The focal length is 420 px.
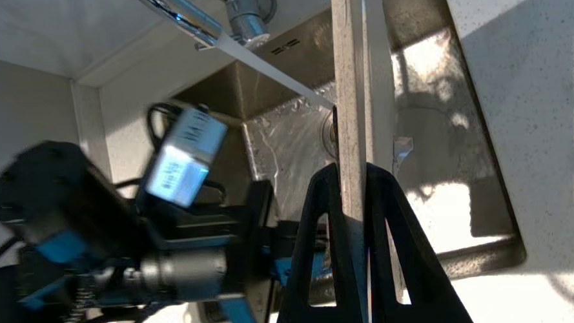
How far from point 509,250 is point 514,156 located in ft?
0.370

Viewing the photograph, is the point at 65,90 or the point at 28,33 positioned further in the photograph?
the point at 65,90

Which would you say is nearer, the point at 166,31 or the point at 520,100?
the point at 520,100

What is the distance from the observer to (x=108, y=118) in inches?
36.29

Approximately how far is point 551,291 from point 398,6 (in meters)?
0.444

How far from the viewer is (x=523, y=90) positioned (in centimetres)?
46.8

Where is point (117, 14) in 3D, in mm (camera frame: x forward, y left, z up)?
(715, 278, 239)

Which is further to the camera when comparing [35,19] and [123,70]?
[123,70]

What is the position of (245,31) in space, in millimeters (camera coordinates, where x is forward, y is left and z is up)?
(661, 64, 199)

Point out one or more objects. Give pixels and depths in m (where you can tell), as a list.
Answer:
- board (350, 87)
- chrome faucet (183, 12): 0.414 m

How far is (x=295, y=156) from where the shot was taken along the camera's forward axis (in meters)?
0.925

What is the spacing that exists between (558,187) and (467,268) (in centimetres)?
13.8

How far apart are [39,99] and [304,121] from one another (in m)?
0.532

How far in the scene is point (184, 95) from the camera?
32.52 inches

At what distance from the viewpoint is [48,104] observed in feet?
2.840

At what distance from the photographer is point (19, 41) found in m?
0.734

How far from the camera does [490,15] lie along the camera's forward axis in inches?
19.85

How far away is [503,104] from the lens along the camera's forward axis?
1.564 ft
